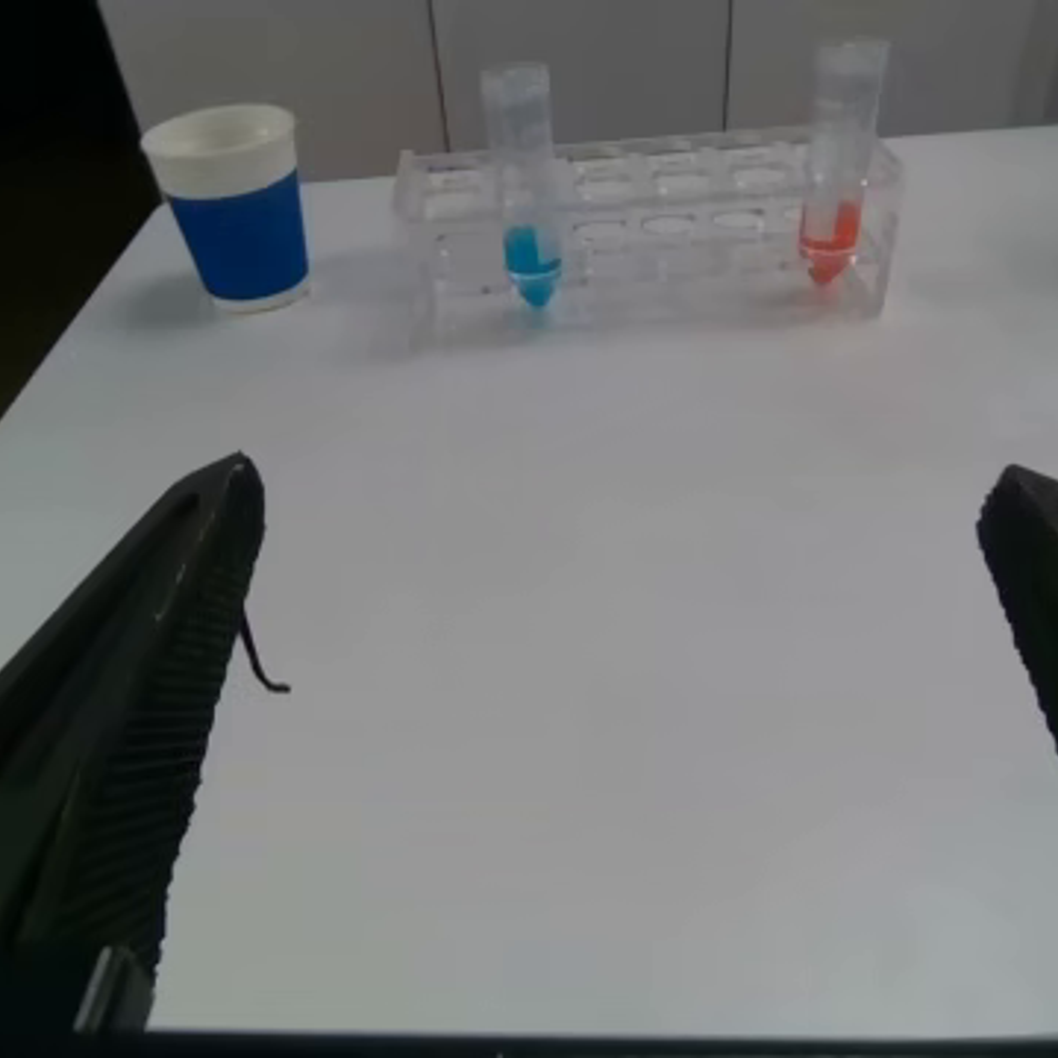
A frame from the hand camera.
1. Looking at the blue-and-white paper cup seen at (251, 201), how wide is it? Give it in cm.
6.3 centimeters, roughly.
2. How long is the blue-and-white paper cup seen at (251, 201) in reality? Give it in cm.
around 10.7 centimeters
